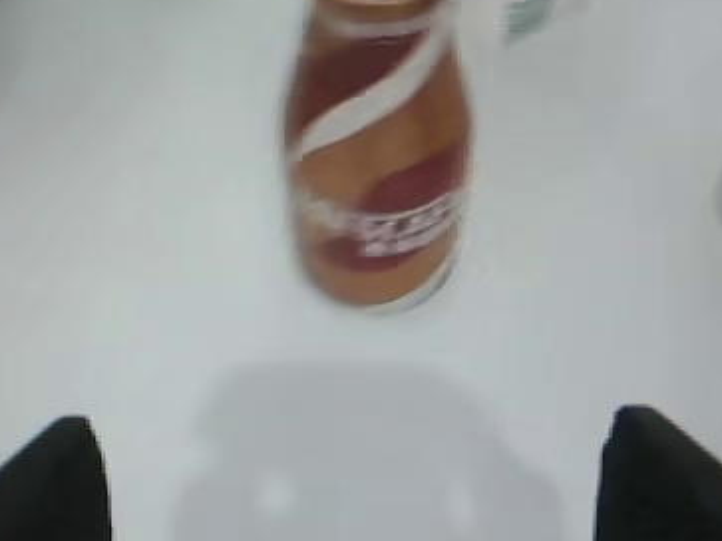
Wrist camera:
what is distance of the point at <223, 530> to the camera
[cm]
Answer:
Maybe 27.9 cm.
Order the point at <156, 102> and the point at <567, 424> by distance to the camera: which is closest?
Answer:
the point at <567, 424>
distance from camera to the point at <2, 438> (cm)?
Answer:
Somewhere near 29.3 cm.
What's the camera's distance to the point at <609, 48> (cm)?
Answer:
Around 37.4 cm.
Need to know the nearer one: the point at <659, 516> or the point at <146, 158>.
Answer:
The nearer one is the point at <659, 516>.
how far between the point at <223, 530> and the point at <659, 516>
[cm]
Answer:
That's roughly 19.9 cm.
